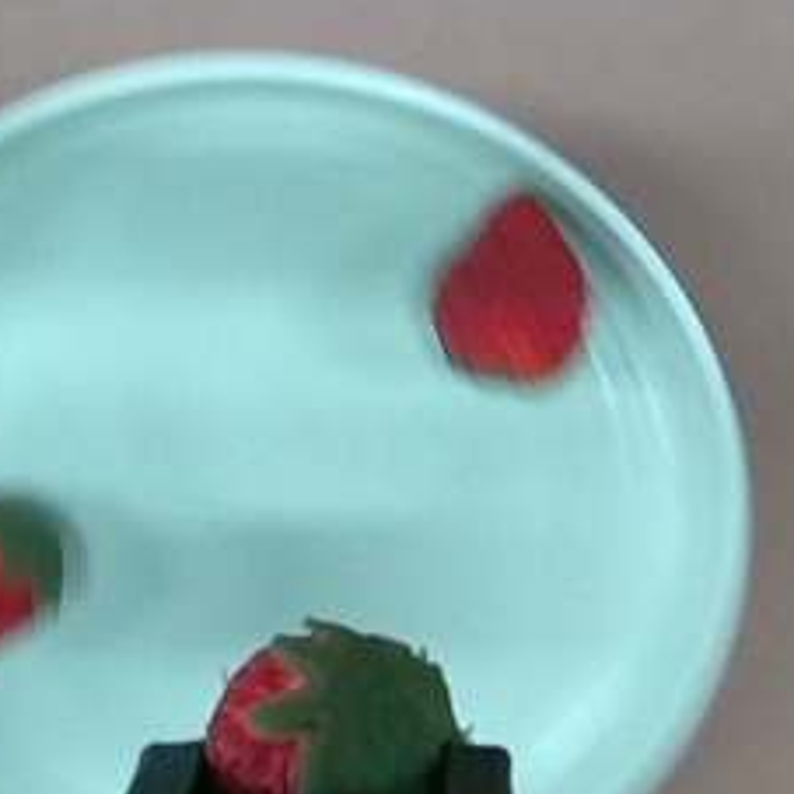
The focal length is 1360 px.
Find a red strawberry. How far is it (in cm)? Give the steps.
Position in the image: (330, 732)
Endpoints: (204, 749), (434, 792)
Apparent size = √((434 − 204)² + (792 − 749)²) = 234 px
Physical size ≈ 2.6 cm
Distance = focal length × physical size / apparent size = 1360 × 2.6 / 234 = 15.1 cm
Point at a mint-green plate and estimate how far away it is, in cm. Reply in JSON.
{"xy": [134, 306], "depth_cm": 27.7}
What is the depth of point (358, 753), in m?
0.15
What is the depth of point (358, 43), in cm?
26.9
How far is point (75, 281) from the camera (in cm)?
27.5
